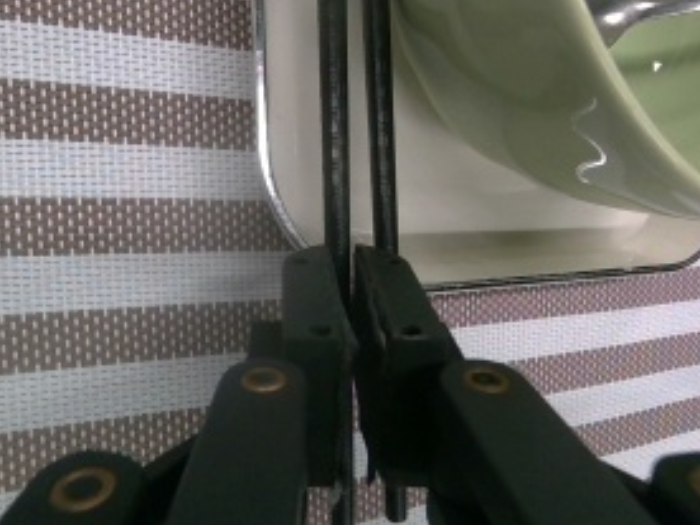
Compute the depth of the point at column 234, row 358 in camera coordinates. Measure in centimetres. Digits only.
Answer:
12.0
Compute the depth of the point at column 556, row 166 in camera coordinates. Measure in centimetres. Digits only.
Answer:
10.9
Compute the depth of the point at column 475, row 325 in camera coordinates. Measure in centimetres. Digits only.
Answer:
15.6
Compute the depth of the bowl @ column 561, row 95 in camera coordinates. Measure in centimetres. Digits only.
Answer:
8.7
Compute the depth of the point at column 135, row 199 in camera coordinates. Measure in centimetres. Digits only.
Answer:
10.9
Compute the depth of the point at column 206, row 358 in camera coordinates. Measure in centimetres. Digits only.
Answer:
11.7
